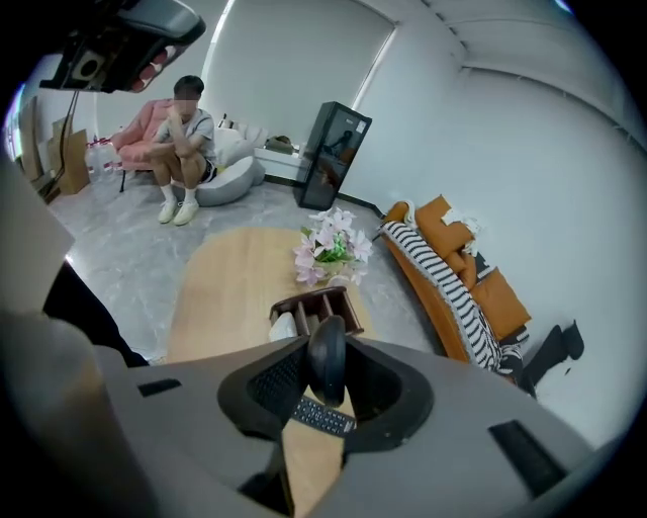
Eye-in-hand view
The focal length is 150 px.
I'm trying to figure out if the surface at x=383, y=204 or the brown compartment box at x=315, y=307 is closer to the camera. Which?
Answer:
The brown compartment box at x=315, y=307
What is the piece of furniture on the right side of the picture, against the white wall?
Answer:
It is an orange-brown sofa with cushions on it.
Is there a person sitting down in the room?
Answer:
Yes, a person is sitting near the back of the room on the left.
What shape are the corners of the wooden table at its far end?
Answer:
The corners at the far end of the table are rounded.
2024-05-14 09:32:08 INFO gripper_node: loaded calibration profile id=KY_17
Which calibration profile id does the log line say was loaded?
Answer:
The log line says the calibration profile id is KY_17.
